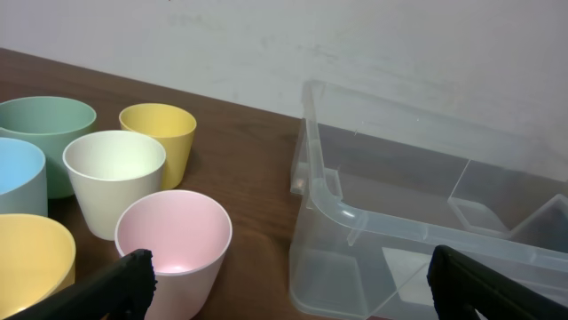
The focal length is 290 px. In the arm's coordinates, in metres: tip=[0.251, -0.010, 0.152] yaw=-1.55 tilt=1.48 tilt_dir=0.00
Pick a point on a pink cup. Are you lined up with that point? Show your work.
Pink cup: pixel (174, 223)
Going straight down, the gripper lands: below the picture
Error right in the picture ≈ -0.064 m
Error up in the picture ≈ 0.111 m
Picture right, in the arm's axes = (cos(yaw), sin(yaw)) = (cos(-1.55), sin(-1.55)) = (0.021, -1.000)
Picture up, in the arm's axes = (-sin(yaw), cos(yaw)) = (1.000, 0.021)
Move = error right × picture right + error up × picture up = -0.064 × (0.021, -1.000) + 0.111 × (1.000, 0.021) = (0.110, 0.066) m
Target = tip + move = (0.251, -0.010) + (0.110, 0.066) = (0.361, 0.056) m
Length of the move = √(0.110² + 0.066²) = 0.128 m
Lined up (within 0.02 m)? 0.128 ≥ 0.02, so no
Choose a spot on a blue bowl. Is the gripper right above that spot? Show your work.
Blue bowl: pixel (22, 158)
Going straight down, the gripper lands: below the picture
Error right in the picture ≈ -0.193 m
Error up in the picture ≈ 0.133 m
Picture right, in the arm's axes = (cos(yaw), sin(yaw)) = (cos(-1.55), sin(-1.55)) = (0.021, -1.000)
Picture up, in the arm's axes = (-sin(yaw), cos(yaw)) = (1.000, 0.021)
Move = error right × picture right + error up × picture up = -0.193 × (0.021, -1.000) + 0.133 × (1.000, 0.021) = (0.129, 0.196) m
Target = tip + move = (0.251, -0.010) + (0.129, 0.196) = (0.380, 0.186) m
Length of the move = √(0.129² + 0.196²) = 0.235 m
Lined up (within 0.02 m)? 0.235 ≥ 0.02, so no
